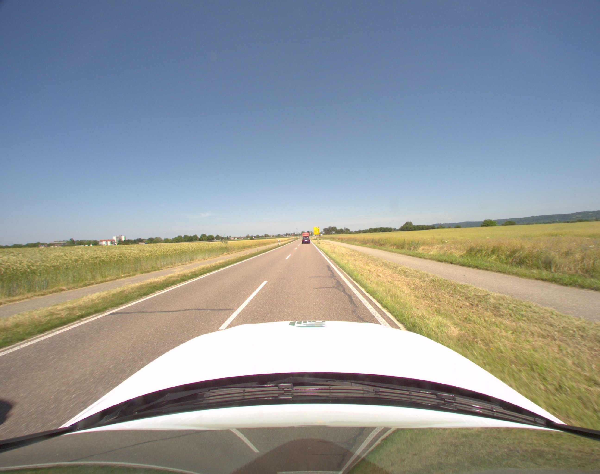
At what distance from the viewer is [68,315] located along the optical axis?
2365 millimetres

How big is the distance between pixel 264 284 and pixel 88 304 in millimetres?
4959

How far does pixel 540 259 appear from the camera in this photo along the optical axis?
895 centimetres

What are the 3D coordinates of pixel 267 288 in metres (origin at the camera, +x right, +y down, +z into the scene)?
(-1.08, 1.55, 6.61)

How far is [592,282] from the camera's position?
6.25 m

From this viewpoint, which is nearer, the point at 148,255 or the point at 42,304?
the point at 42,304

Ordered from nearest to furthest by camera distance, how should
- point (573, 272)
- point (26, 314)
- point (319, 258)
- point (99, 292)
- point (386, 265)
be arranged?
point (26, 314), point (99, 292), point (573, 272), point (386, 265), point (319, 258)

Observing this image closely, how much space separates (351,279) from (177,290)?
566 cm

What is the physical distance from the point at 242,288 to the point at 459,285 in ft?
21.5

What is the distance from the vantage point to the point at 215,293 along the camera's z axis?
6296 mm

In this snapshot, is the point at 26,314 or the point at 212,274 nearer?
the point at 26,314

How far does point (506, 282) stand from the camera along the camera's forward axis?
23.8ft

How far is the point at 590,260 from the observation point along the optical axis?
7.32 metres

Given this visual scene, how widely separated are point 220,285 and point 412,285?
6124mm

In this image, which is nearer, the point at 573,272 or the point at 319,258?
the point at 573,272

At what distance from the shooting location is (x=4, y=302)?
229 centimetres

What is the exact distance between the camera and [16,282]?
90.2 inches

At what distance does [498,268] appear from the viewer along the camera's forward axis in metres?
9.26

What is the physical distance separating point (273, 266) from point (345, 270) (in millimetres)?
4024

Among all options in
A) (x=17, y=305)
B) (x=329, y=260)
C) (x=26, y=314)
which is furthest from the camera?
(x=329, y=260)

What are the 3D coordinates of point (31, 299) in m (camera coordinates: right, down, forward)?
(-2.81, 0.65, 2.31)

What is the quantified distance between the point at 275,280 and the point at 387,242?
70.7 ft

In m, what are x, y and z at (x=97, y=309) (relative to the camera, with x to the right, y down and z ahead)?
(-2.51, 0.89, 2.72)
